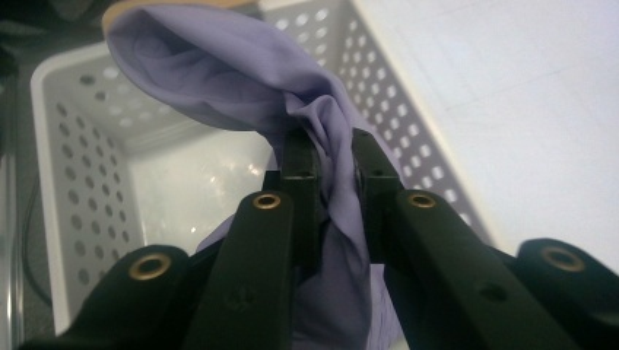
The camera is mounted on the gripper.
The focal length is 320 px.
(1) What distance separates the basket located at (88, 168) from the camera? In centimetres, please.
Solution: Approximately 19.7 cm.
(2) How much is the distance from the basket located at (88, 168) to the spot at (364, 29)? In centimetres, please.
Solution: My estimate is 19.8 cm.
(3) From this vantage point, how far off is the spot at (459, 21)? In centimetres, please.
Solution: Looks like 31.9 cm.
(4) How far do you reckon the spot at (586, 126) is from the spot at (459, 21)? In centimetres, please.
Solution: I'd say 15.2 cm.
